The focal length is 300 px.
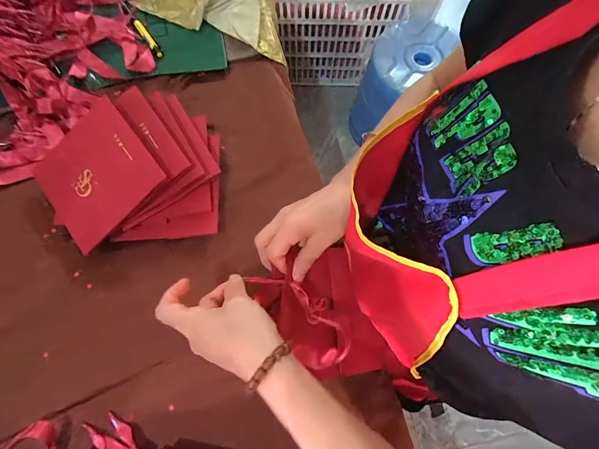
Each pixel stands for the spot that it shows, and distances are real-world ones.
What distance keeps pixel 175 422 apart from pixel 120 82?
17.80 inches

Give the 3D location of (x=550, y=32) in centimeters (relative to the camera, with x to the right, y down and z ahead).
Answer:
(14.2, -10.8, 16.9)

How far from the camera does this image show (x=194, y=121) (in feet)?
1.330

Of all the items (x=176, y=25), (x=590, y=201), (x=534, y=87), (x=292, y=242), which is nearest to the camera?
(x=590, y=201)

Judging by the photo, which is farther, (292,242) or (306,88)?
(306,88)

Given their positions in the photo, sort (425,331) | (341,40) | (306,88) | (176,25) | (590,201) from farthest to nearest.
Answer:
1. (306,88)
2. (341,40)
3. (176,25)
4. (425,331)
5. (590,201)

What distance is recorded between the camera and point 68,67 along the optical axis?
0.447 meters

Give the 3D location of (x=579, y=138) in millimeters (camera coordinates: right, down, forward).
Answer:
(140, -43, 150)

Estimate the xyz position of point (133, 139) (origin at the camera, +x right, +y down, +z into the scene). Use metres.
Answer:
(-0.196, -0.100, 0.353)

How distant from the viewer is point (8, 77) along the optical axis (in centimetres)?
41.9

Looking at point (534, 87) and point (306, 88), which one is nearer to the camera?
point (534, 87)

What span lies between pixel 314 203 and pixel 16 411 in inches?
15.58

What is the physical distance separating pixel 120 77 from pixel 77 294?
302mm

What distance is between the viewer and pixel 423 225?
0.757ft

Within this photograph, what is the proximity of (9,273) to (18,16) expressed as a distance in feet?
1.150

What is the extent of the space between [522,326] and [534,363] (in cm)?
1.8

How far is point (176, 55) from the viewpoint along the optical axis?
0.452 meters

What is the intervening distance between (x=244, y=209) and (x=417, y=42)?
70.7cm

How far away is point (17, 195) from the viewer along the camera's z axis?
39.0 centimetres

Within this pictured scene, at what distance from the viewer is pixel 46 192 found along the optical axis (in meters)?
0.379

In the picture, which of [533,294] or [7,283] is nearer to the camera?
[533,294]

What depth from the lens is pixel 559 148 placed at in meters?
0.155

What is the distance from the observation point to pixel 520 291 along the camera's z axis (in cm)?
16.2
